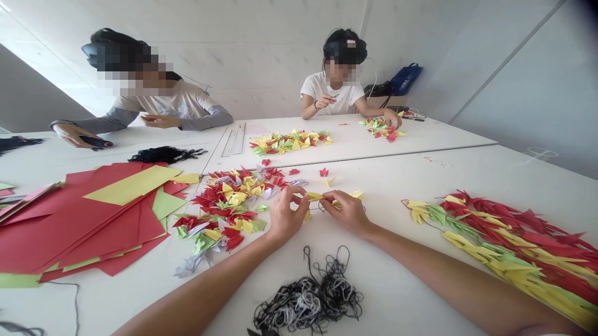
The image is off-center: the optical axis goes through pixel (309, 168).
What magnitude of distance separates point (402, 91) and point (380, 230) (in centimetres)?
210.9

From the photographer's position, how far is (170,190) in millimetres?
426

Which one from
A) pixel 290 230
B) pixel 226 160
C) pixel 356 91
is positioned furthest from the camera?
pixel 356 91

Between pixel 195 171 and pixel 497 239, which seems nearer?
pixel 497 239

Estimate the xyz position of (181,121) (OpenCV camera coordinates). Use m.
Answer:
(-0.578, -0.282, 0.668)

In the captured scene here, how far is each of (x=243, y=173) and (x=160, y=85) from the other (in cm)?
75.0

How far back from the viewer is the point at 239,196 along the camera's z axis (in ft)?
1.165

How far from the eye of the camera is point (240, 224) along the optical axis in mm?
320

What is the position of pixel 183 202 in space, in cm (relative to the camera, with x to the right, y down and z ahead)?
(-33.6, 12.0, 39.6)

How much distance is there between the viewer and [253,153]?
566 millimetres

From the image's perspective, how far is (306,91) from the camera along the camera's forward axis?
0.862 meters

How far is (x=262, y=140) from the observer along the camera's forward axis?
0.636 m

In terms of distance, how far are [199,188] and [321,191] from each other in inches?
14.10

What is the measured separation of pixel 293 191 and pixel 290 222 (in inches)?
3.01

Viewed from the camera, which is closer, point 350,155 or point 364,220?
point 364,220

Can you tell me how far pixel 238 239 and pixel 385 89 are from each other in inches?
87.07

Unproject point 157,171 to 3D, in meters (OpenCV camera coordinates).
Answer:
(-0.487, 0.015, 0.474)

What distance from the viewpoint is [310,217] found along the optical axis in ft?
1.148

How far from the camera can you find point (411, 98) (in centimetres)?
170.6

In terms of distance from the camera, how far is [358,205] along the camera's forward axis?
29.2 centimetres

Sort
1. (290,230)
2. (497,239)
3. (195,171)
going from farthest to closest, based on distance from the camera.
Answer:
(195,171) → (497,239) → (290,230)

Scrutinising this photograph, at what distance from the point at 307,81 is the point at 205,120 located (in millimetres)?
623

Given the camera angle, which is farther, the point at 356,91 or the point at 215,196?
the point at 356,91
